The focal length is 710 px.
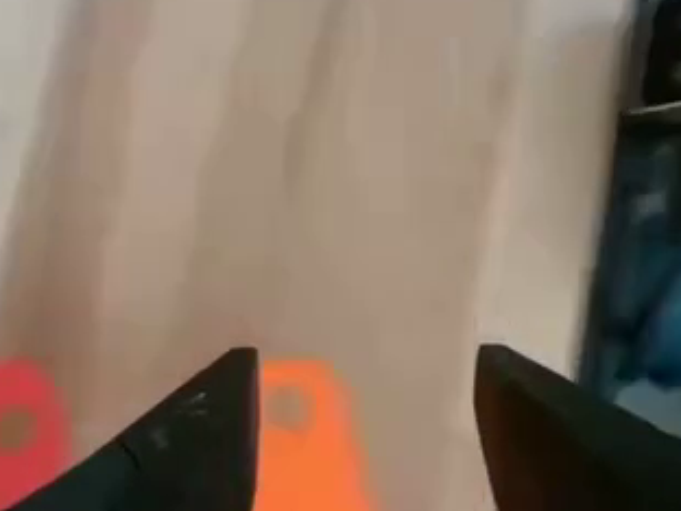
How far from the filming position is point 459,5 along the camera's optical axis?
0.756ft

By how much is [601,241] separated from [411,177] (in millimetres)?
78

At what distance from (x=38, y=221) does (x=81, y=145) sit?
0.91 inches

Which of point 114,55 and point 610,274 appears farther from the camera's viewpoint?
point 610,274

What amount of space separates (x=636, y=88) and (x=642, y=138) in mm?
18

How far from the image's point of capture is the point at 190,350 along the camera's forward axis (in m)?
0.20

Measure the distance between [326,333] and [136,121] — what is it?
81 millimetres

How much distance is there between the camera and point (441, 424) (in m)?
0.23

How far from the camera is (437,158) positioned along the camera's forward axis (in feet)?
0.74

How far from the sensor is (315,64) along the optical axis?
211mm

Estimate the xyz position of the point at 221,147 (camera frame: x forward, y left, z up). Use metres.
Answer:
(0.199, 0.034, 0.030)

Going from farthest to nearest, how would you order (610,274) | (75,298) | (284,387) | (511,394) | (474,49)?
(610,274) → (474,49) → (284,387) → (75,298) → (511,394)

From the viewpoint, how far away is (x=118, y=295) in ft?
0.61

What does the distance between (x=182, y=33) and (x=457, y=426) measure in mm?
146

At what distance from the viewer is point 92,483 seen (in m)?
0.06

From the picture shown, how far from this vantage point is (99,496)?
6.0cm

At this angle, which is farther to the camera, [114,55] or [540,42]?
[540,42]

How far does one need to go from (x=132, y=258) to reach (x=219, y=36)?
0.07 m

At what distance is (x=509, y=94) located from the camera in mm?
238

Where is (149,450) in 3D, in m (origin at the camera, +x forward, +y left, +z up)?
(0.069, 0.019, -0.019)

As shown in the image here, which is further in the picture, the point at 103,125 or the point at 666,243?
the point at 666,243

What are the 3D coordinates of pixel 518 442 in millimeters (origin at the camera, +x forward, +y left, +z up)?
(89, -22, -23)

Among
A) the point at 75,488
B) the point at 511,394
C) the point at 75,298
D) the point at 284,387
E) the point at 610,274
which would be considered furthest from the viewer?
the point at 610,274
